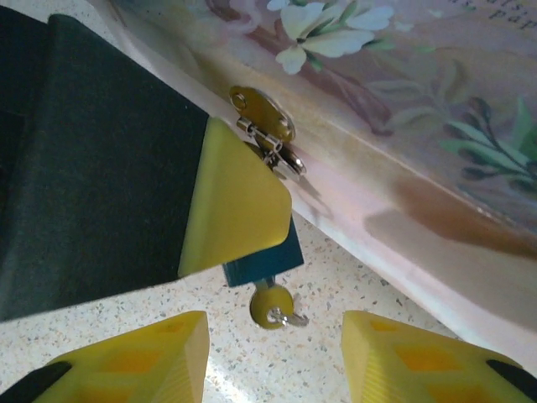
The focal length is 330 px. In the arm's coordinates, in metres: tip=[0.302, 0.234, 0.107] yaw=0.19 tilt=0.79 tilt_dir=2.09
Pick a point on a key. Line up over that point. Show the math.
Key: at (272, 303)
Going straight down, the gripper lands at: (285, 324)
Error right in the image: about -0.003 m
Error up in the image: about 0.007 m
Image right, in the arm's axes = (cos(yaw), sin(yaw)) = (cos(0.19), sin(0.19)) = (0.982, 0.189)
Image up, in the arm's axes = (-sin(yaw), cos(yaw)) = (-0.189, 0.982)
Move = error right * image right + error up * image up = -0.003 * (0.982, 0.189) + 0.007 * (-0.189, 0.982) = (-0.004, 0.006) m
Target = tip + move = (0.302, 0.234) + (-0.004, 0.006) = (0.298, 0.240) m
Distance to move = sqrt((-0.004)^2 + 0.006^2) = 0.007 m
Lined up before moving (within 0.02 m)? 0.007 < 0.02, so yes
